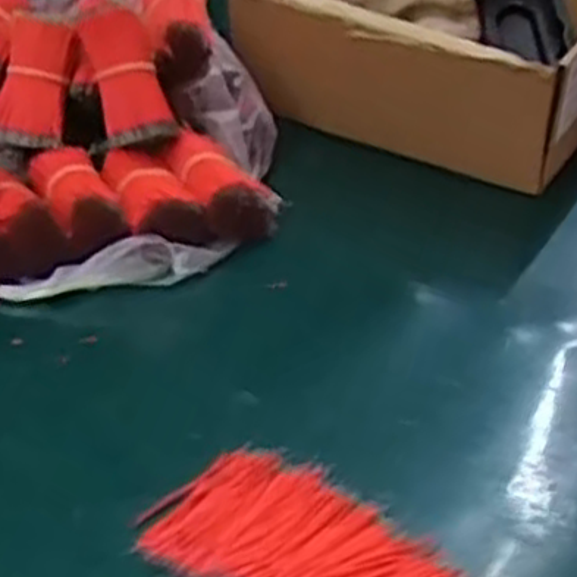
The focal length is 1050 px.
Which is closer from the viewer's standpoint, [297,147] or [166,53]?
[166,53]

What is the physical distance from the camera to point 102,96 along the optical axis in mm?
573

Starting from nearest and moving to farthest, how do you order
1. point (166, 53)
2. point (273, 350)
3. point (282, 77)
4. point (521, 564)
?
point (521, 564) < point (273, 350) < point (166, 53) < point (282, 77)

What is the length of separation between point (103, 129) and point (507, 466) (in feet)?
0.962

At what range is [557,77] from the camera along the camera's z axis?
0.559m

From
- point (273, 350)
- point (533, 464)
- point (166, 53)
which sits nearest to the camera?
point (533, 464)

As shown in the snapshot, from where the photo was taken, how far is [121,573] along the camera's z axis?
390 millimetres

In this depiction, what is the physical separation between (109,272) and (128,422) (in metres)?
0.094

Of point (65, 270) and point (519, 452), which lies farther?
point (65, 270)

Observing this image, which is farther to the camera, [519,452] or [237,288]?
[237,288]

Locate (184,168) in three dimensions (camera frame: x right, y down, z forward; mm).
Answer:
(-56, -65, 590)

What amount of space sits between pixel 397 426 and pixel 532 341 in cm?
9.1

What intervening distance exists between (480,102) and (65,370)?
10.84 inches

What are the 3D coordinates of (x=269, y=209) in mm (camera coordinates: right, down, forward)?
(-10, -42, 569)

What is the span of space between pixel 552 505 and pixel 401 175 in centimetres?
27.6

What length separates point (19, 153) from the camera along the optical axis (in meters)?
0.574

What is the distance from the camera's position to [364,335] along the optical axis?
513 millimetres

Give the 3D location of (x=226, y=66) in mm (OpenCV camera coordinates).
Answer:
(-34, -124, 607)

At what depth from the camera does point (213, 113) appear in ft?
1.971

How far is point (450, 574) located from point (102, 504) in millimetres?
140

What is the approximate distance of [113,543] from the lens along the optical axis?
402 mm

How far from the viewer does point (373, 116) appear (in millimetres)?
635

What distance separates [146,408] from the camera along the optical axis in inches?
18.46
